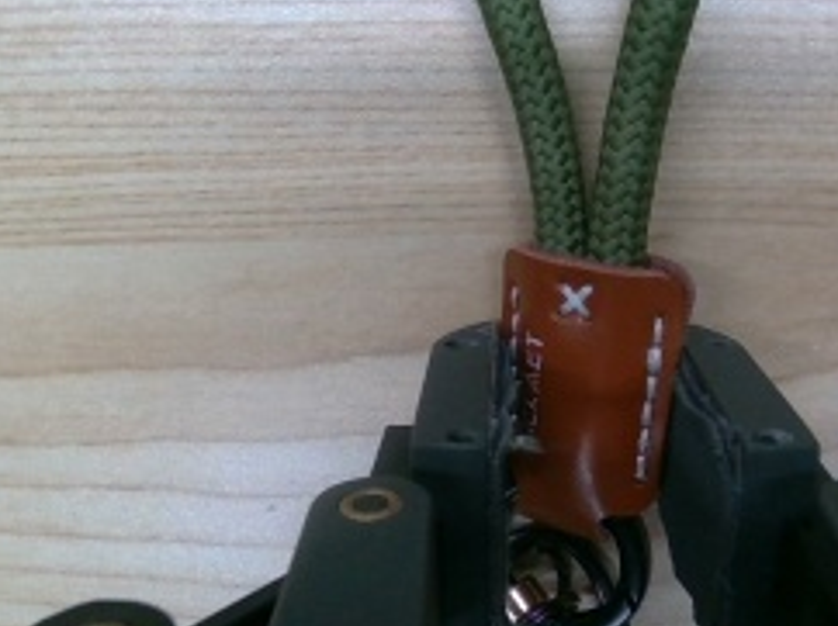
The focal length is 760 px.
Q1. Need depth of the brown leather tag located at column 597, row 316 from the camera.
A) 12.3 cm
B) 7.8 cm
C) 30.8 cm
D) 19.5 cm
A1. B

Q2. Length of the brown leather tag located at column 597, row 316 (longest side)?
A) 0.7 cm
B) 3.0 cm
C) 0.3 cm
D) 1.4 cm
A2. B

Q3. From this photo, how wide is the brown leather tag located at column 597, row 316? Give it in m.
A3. 0.016 m.

